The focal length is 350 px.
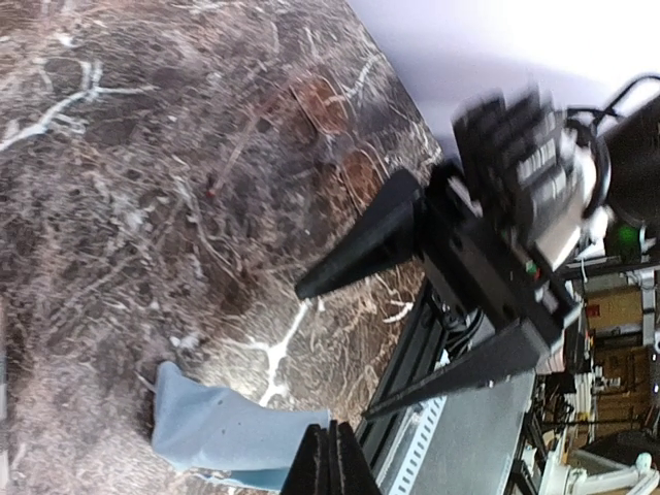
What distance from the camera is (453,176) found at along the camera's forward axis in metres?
0.166

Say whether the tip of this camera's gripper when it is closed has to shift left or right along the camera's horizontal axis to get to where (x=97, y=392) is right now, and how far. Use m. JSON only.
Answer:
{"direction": "left", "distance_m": 0.124}

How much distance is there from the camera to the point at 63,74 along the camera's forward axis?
0.163 m

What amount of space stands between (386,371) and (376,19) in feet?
1.553

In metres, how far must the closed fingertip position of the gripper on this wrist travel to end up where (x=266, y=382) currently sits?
0.151

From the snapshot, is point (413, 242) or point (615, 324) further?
point (615, 324)

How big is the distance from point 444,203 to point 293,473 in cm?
14.6

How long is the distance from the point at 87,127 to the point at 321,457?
0.213 m

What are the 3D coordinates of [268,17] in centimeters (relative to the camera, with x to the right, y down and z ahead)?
(-5.3, -23.3, 30.1)

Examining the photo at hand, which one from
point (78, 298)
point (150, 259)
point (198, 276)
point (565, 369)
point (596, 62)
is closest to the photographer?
point (78, 298)

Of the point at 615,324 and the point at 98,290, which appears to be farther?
the point at 615,324

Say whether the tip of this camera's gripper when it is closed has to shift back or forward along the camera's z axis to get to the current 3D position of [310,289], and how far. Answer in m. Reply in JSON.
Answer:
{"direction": "forward", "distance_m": 0.077}

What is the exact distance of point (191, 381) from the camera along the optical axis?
0.187 meters

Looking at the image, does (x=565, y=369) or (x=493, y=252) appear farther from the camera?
(x=565, y=369)

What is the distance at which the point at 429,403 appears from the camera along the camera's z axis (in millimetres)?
363

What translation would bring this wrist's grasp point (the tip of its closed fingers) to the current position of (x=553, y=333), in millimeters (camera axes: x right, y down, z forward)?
(92, -20, 27)

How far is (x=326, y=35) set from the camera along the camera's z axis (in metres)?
0.363

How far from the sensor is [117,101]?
0.189 metres

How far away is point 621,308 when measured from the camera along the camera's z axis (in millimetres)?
4014

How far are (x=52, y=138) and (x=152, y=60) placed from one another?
3.73 inches

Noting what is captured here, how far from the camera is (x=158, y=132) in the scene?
0.683ft

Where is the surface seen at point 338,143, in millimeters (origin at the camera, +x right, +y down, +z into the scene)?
(17, -103, 336)

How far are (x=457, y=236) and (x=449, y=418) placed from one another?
13.13 inches

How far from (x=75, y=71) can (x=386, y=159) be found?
1.055 feet

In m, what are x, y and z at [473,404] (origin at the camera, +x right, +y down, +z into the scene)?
(0.221, 0.225, 0.447)

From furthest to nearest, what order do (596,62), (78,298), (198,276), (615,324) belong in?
1. (615,324)
2. (596,62)
3. (198,276)
4. (78,298)

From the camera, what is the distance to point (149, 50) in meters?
0.209
